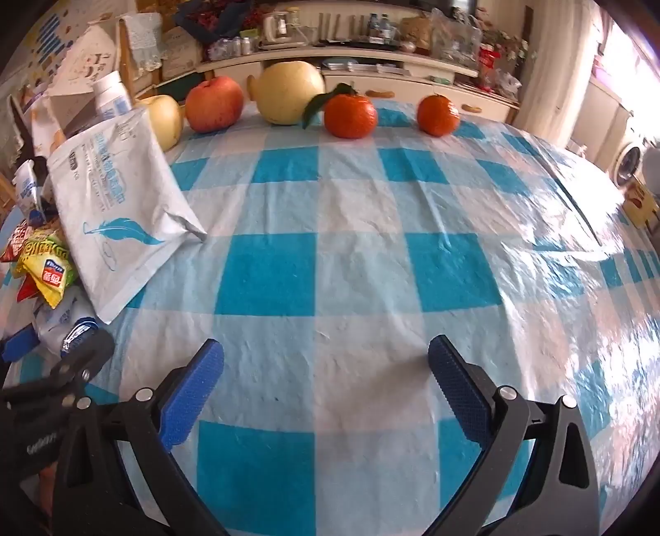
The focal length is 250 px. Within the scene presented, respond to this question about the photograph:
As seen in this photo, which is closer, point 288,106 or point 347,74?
point 288,106

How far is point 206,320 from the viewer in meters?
0.13

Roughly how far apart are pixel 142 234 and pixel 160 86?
1562 millimetres

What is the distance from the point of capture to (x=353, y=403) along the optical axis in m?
0.10

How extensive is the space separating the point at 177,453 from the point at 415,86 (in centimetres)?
146.5

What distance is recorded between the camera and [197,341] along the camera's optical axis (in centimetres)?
12.0

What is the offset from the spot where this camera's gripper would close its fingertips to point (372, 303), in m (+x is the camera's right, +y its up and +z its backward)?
(0.024, 0.018, -0.005)

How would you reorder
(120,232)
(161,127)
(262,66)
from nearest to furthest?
(120,232) < (161,127) < (262,66)

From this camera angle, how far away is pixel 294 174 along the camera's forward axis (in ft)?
0.66

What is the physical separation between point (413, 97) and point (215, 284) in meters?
1.38

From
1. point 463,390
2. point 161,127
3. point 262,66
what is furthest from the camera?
point 262,66

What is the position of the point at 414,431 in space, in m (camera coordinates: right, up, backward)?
(0.041, -0.076, -0.095)

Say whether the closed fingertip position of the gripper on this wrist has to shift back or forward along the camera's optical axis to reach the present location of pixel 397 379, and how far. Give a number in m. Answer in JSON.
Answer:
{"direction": "back", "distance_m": 0.019}

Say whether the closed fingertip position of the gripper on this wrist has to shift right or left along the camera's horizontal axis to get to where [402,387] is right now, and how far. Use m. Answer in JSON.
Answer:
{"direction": "right", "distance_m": 0.036}

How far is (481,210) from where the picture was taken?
178mm

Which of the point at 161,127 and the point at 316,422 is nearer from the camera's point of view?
the point at 316,422

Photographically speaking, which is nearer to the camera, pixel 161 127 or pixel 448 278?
pixel 448 278

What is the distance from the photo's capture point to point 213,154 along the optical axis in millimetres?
231

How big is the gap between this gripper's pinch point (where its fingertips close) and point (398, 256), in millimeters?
66

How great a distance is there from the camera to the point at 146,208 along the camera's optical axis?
132 mm

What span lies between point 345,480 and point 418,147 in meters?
0.28

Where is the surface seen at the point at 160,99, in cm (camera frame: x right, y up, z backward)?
(-21.0, 21.5, -21.3)

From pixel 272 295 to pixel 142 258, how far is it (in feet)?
0.29

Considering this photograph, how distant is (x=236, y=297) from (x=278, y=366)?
0.05 m

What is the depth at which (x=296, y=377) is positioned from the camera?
0.367 ft

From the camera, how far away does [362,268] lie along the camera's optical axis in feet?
0.48

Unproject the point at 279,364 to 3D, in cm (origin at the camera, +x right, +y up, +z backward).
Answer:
(-2.3, -4.6, -11.5)
